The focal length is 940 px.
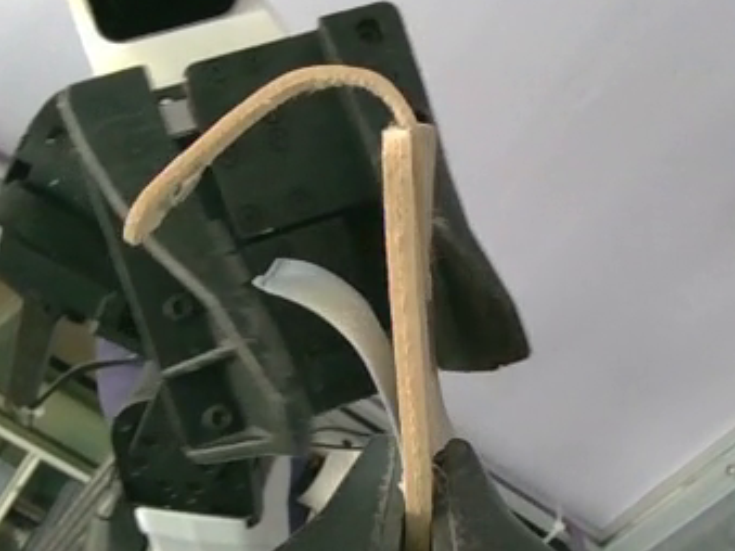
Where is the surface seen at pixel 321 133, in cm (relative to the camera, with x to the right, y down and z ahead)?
(-1.2, -3.8, 25.8)

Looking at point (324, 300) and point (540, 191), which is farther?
point (540, 191)

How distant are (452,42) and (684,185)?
0.617 feet

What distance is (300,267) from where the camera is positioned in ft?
0.811

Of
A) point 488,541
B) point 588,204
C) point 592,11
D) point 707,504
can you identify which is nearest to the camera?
point 488,541

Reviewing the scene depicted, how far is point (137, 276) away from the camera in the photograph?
0.785 ft

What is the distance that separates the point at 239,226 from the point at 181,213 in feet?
0.111

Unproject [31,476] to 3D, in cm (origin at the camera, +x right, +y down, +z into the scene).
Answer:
(-146.8, 88.7, 418.0)

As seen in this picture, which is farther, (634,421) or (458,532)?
(634,421)

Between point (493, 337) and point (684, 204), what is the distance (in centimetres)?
49.6

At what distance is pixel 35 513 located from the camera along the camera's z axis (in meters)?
4.103

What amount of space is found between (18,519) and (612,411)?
3806 mm

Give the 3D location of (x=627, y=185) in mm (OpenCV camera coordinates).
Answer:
(183, -62, 650)

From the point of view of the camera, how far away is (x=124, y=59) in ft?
0.871

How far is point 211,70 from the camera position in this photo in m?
0.254

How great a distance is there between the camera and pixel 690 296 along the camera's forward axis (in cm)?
68.9

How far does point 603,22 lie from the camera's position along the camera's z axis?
0.593 meters

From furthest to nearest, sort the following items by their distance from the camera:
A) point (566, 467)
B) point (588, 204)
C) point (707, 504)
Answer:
point (566, 467), point (707, 504), point (588, 204)

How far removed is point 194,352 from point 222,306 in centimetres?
4.0

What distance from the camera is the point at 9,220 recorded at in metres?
0.336

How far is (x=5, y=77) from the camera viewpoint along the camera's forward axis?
68.8 cm

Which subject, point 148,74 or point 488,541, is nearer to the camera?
point 488,541

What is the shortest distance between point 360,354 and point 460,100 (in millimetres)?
427
